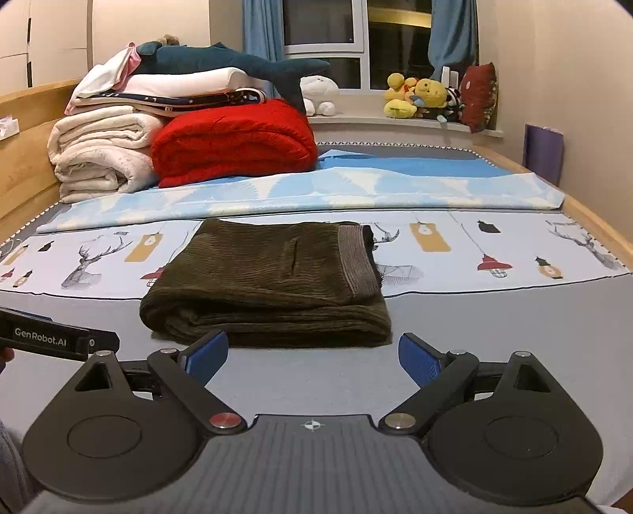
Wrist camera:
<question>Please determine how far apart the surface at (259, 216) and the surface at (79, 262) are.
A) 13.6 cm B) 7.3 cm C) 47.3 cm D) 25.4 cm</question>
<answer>C</answer>
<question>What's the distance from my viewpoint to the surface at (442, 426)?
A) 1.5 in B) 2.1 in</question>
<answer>B</answer>
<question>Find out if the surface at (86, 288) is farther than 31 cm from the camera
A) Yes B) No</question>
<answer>A</answer>
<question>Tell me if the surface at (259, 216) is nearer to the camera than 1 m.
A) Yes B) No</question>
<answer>A</answer>
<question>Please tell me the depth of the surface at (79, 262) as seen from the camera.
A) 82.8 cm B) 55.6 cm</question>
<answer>B</answer>
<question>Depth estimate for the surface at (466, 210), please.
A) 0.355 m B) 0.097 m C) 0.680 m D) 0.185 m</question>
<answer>C</answer>
